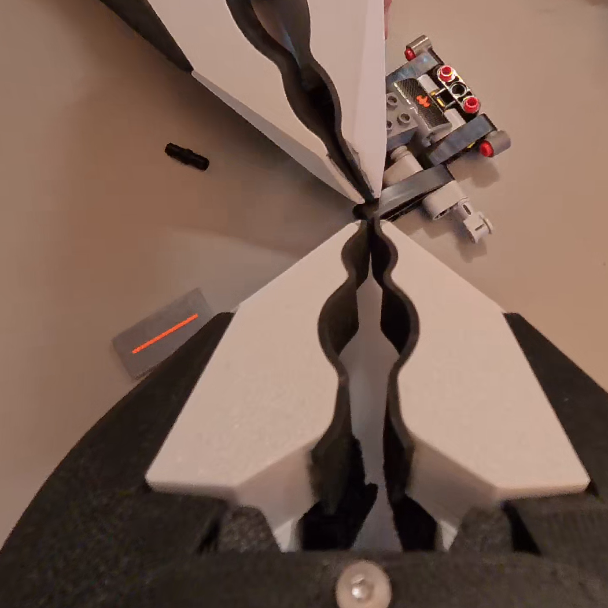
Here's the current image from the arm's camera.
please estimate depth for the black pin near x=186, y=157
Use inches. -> 7.1 inches
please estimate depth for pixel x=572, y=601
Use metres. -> 0.048 metres
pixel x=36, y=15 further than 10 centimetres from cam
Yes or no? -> yes
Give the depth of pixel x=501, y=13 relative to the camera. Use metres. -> 0.187 metres
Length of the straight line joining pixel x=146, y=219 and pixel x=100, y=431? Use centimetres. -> 11.9 centimetres
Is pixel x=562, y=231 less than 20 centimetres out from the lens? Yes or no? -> yes
